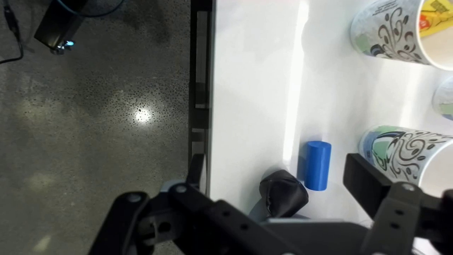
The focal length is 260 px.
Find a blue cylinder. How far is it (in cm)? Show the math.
Location: (318, 166)
Edge pixels: (316, 190), (319, 141)
Size in the image = sqrt((319 - 316)^2 + (190 - 141)^2) = 49 px
True size: about 6.9 cm
Depth = focal length * true size / size in the image = 260 * 6.9 / 49 = 36.6 cm
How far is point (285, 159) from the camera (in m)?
0.36
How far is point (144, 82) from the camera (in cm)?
112.5
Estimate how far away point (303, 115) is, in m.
0.35
